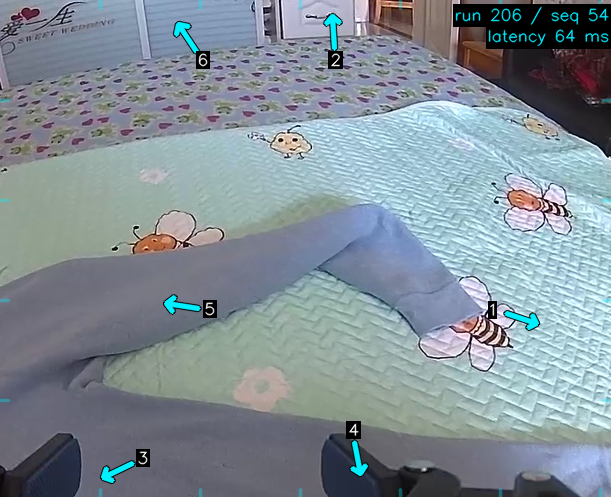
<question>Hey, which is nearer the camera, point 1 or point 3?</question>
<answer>From the camera's viewpoint, the closer of point 1 and point 3 is point 3.</answer>
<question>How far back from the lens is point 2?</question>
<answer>Seen from the camera, point 2 lies at a depth of 236.7 centimeters.</answer>
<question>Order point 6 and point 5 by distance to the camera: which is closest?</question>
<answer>Of point 6 and point 5, the shallower in depth is point 5.</answer>
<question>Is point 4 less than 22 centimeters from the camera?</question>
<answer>yes</answer>
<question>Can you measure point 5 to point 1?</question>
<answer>In the real scene, point 5 and point 1 are separated by 40.0 centimeters, point to point.</answer>
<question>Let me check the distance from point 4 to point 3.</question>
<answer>The straight-line distance between point 4 and point 3 is 34.2 centimeters.</answer>
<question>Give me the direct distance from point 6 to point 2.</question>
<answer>The straight-line distance between point 6 and point 2 is 70.7 centimeters.</answer>
